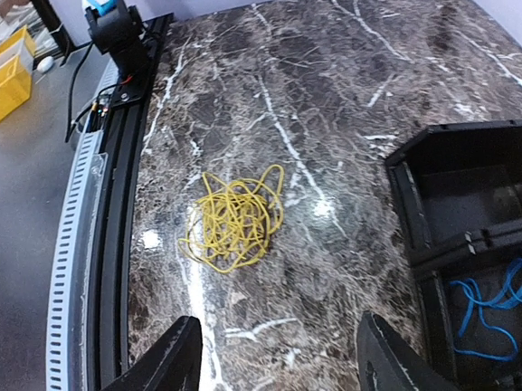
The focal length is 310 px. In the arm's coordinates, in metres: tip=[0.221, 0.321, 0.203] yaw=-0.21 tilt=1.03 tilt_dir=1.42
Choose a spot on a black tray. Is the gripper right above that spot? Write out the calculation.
Black tray: pixel (464, 178)
Going straight down, the gripper lands at: (299, 346)
Error right in the picture ≈ 0.201 m
Error up in the picture ≈ 0.165 m
Picture right, in the arm's axes = (cos(yaw), sin(yaw)) = (cos(-0.21), sin(-0.21)) = (0.978, -0.208)
Picture up, in the arm's axes = (-sin(yaw), cos(yaw)) = (0.208, 0.978)
Move = error right × picture right + error up × picture up = 0.201 × (0.978, -0.208) + 0.165 × (0.208, 0.978) = (0.231, 0.120) m
Goal = tip + move = (0.221, 0.321) + (0.231, 0.120) = (0.452, 0.441) m
Length of the move = √(0.231² + 0.120²) = 0.260 m
Lined up (within 0.02 m)? 0.260 ≥ 0.02, so no
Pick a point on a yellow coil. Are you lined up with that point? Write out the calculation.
Yellow coil: pixel (242, 214)
Going straight down, the gripper lands at: (299, 346)
Error right in the picture ≈ -0.060 m
Error up in the picture ≈ 0.141 m
Picture right, in the arm's axes = (cos(yaw), sin(yaw)) = (cos(-0.21), sin(-0.21)) = (0.978, -0.208)
Picture up, in the arm's axes = (-sin(yaw), cos(yaw)) = (0.208, 0.978)
Move = error right × picture right + error up × picture up = -0.060 × (0.978, -0.208) + 0.141 × (0.208, 0.978) = (-0.029, 0.150) m
Goal = tip + move = (0.221, 0.321) + (-0.029, 0.150) = (0.192, 0.471) m
Length of the move = √((-0.029)² + 0.150²) = 0.153 m
Lined up (within 0.02 m)? 0.153 ≥ 0.02, so no
